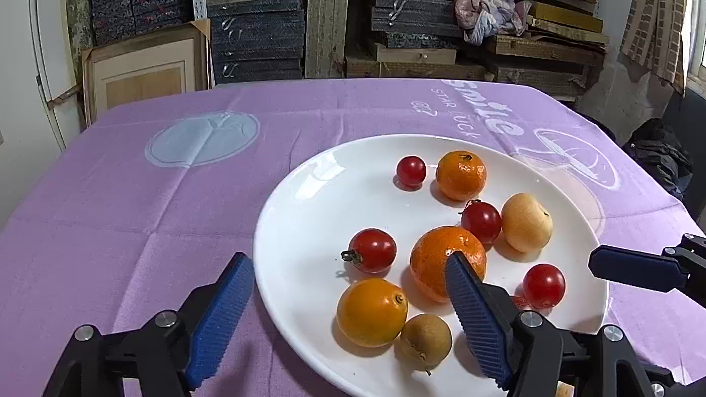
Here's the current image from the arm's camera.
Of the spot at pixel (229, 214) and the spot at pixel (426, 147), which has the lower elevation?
the spot at pixel (229, 214)

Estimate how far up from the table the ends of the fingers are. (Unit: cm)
about 7.9 centimeters

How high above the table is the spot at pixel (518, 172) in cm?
about 3.1 centimeters

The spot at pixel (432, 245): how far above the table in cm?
about 4.9 centimeters

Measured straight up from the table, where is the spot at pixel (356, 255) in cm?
about 3.2 centimeters

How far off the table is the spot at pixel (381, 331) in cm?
about 3.5 centimeters

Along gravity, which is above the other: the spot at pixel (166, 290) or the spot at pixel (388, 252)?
the spot at pixel (388, 252)

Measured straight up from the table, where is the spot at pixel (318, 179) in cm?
about 2.8 centimeters

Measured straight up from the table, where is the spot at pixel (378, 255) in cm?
about 3.0 centimeters

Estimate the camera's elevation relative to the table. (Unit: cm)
about 18.2 centimeters

